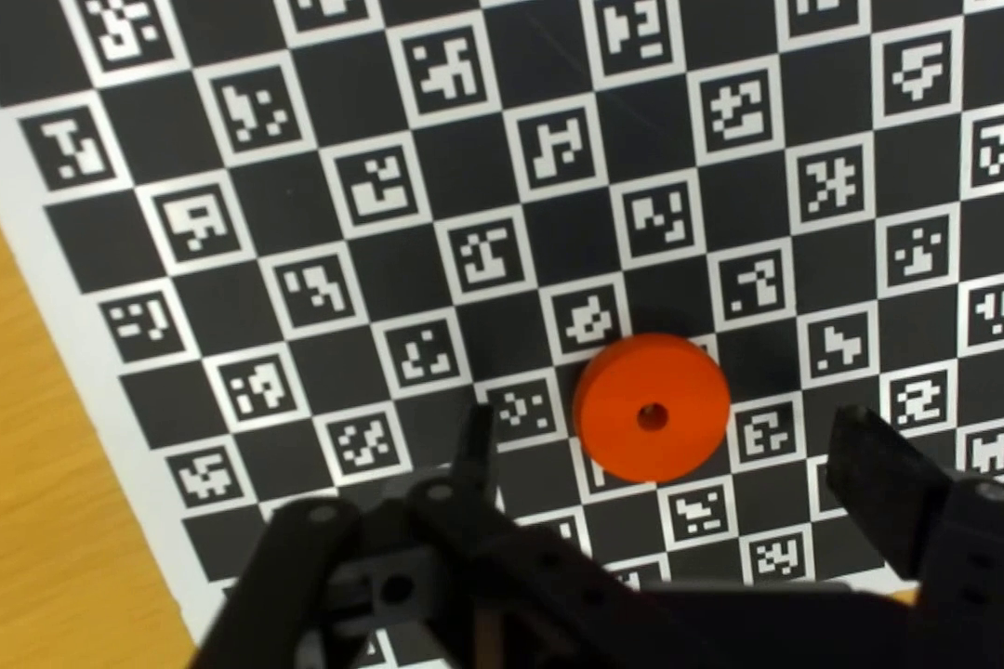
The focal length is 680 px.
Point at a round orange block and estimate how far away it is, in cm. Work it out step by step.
Pixel: (653, 393)
Endpoints: (574, 407), (729, 407)
Apparent span = 729 - 574 = 155 px
Real span: about 3.6 cm
Distance from the camera = focal length * real span / apparent span = 680 * 3.6 / 155 = 15.8 cm
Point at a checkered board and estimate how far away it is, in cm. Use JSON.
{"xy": [352, 203], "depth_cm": 14.9}
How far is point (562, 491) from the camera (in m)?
0.18
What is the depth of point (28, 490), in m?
0.18
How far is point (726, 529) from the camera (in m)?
0.18
